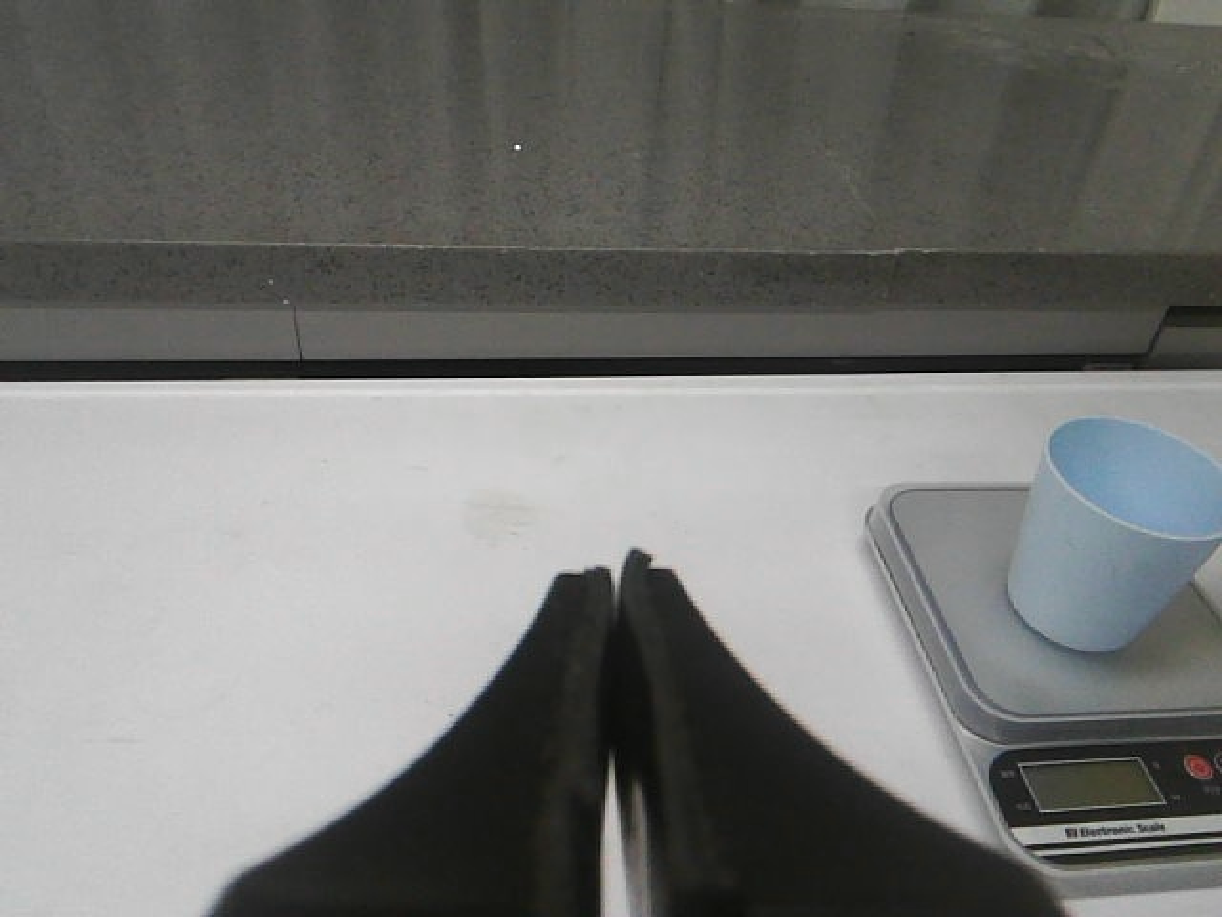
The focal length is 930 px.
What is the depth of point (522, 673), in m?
0.09
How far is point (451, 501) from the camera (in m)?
0.51
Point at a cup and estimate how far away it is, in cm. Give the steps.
Position in the image: (1096, 583)
Opposite edges: (1089, 650), (1148, 427)
Size in pixels = √((1148 − 1089)² + (650 − 427)²) = 231 px
Real size ≈ 9.9 cm
Distance = focal length × real size ÷ size in pixels = 930 × 9.9 ÷ 231 = 39.9 cm
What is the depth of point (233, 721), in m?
0.40
